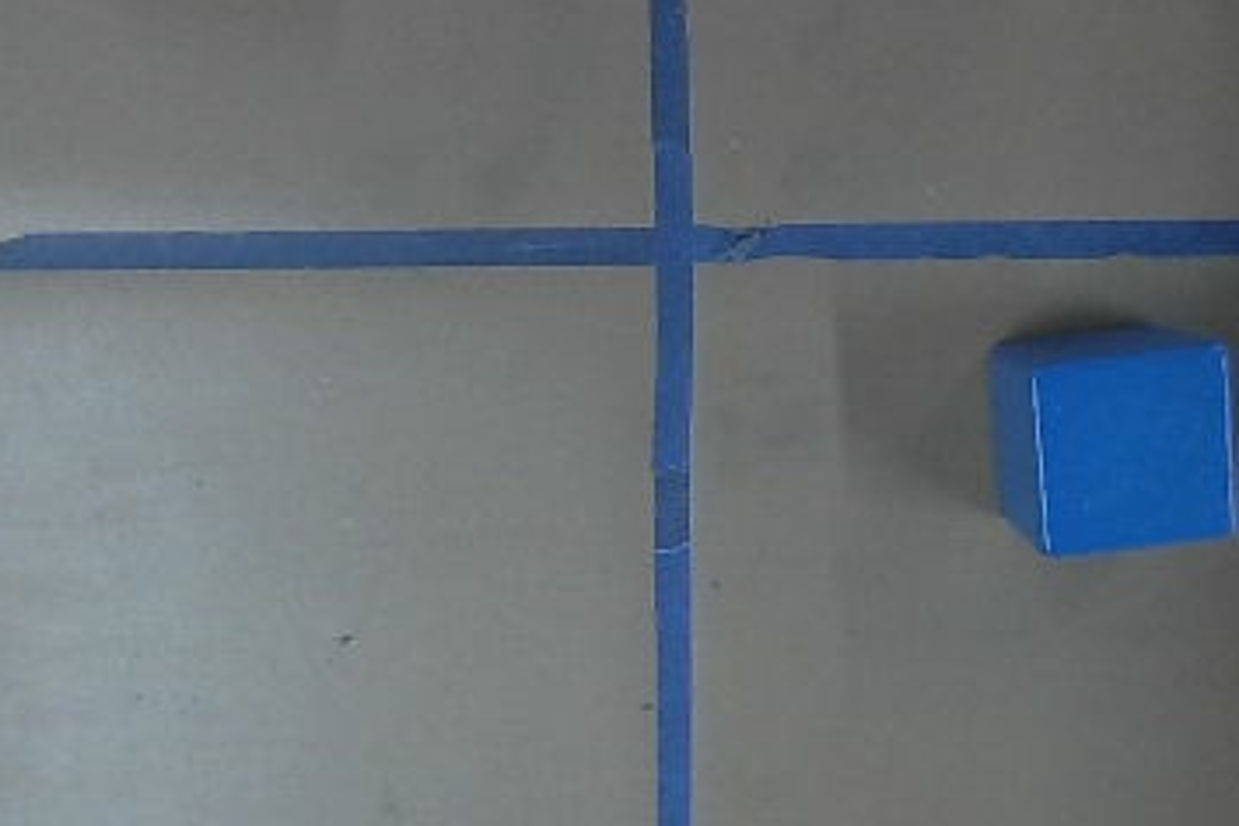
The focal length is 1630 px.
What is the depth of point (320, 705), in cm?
46.8
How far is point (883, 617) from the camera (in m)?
0.464
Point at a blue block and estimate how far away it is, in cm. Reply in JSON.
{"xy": [1111, 421], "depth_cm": 40.0}
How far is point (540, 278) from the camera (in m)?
0.441
